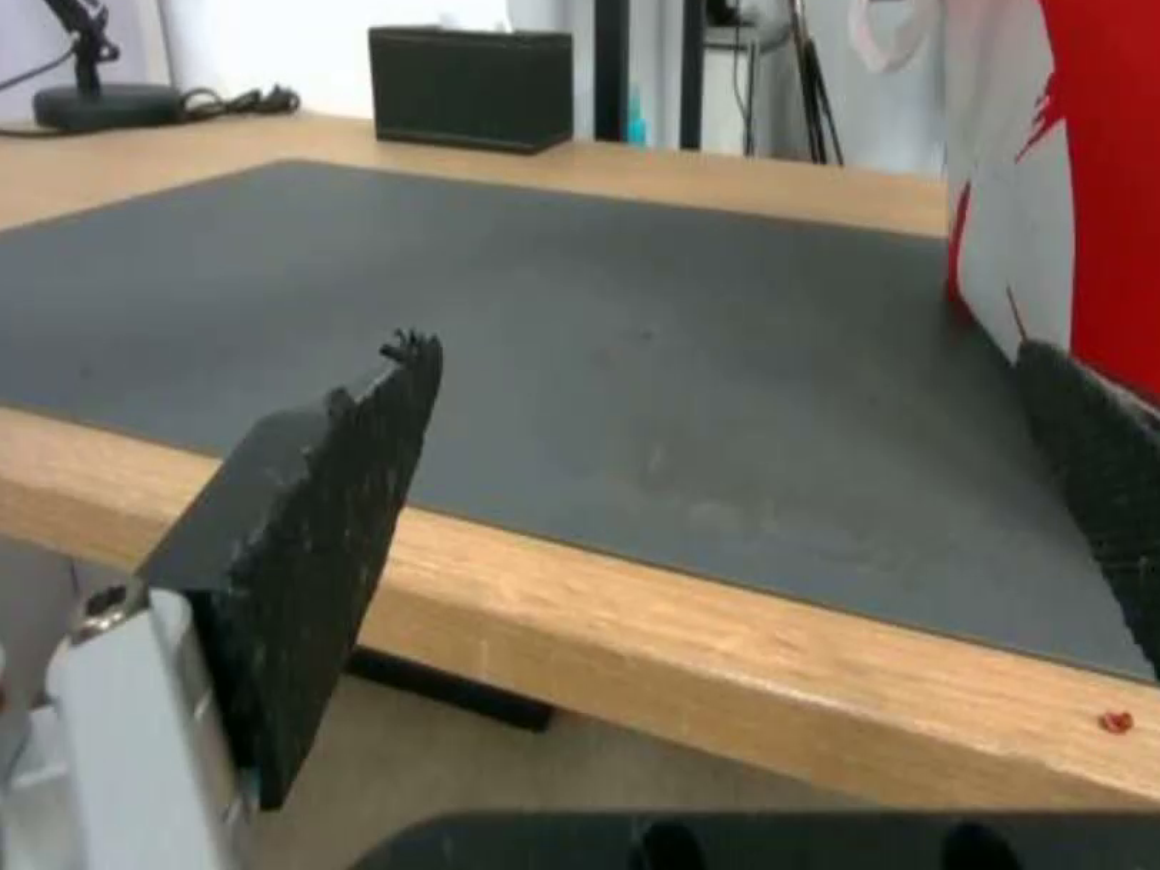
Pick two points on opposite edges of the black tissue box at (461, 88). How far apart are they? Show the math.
Real size ≈ 22.8 cm
Opposite edges: (373, 84), (571, 95)
Apparent size = √((571 − 373)² + (95 − 84)²) = 198 px
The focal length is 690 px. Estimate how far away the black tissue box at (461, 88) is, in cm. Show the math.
Distance from the camera = focal length × real size / apparent size = 690 × 22.8 / 198 = 79.5 cm
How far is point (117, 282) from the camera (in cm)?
43.2
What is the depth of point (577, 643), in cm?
23.1
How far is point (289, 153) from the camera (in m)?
0.740
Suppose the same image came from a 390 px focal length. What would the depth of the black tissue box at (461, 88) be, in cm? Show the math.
Distance from the camera = focal length × real size / apparent size = 390 × 22.8 / 198 = 44.9 cm
